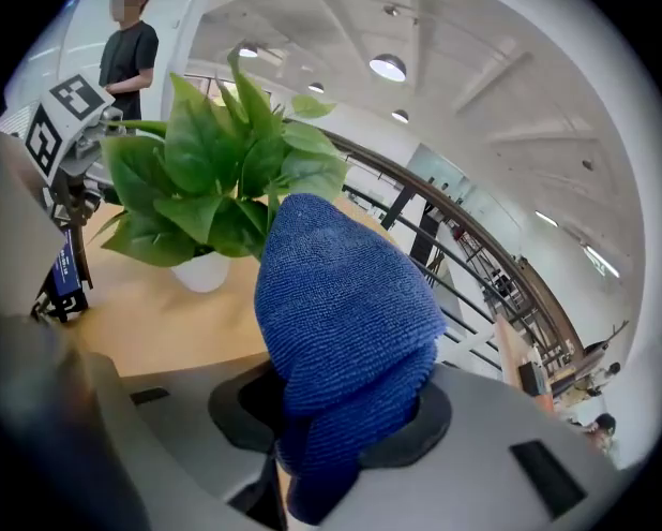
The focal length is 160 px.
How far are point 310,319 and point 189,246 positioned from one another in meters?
0.15

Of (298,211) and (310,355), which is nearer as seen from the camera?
(310,355)

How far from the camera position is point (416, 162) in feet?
13.01

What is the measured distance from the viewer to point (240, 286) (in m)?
0.26

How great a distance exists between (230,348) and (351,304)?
225 mm

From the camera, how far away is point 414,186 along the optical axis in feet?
2.29

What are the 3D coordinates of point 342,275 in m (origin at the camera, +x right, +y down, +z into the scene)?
(0.005, 0.005, 0.075)

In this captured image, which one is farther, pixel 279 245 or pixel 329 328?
pixel 279 245

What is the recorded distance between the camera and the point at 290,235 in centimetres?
8.8

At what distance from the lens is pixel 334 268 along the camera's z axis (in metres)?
0.08

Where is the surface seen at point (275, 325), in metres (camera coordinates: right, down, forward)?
(-0.024, 0.026, 0.067)

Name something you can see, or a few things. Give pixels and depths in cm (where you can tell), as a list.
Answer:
- leaves (228, 163)
- cloth (346, 313): 6.6 cm

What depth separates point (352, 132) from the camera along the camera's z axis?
4.10 metres

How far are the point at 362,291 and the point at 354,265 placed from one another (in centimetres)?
1.4

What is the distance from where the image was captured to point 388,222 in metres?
0.87

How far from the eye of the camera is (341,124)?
4.06 meters

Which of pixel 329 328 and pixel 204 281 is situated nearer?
pixel 329 328

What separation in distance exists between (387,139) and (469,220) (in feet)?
15.52
